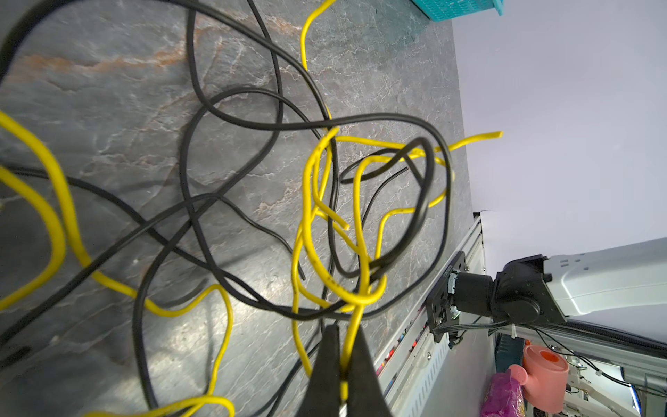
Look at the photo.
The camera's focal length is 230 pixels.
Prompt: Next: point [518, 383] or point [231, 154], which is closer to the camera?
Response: point [231, 154]

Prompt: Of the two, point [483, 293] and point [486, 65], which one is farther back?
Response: point [486, 65]

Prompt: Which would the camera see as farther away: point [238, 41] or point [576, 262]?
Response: point [576, 262]

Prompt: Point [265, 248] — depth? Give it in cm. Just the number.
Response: 15.9

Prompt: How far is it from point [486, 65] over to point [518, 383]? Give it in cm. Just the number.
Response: 72.4

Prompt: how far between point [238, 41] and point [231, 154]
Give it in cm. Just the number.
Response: 6.9

